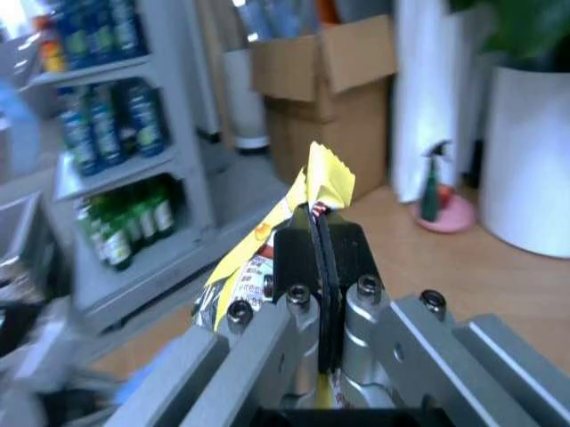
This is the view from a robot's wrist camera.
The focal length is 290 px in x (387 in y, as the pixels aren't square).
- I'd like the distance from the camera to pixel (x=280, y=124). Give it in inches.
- 53.9 in.
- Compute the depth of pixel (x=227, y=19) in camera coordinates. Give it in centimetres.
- 171.6 cm.
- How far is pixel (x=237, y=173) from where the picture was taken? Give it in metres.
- 1.682 m.
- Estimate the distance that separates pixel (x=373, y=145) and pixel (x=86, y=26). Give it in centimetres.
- 105.3 cm.
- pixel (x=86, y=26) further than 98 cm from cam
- No.
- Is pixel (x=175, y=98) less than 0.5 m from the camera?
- No.
